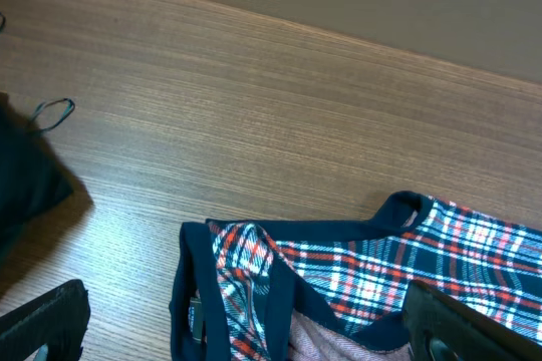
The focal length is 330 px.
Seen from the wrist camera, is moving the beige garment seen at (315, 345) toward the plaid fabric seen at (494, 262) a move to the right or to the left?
right
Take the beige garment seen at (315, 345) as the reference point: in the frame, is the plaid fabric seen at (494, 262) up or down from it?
up
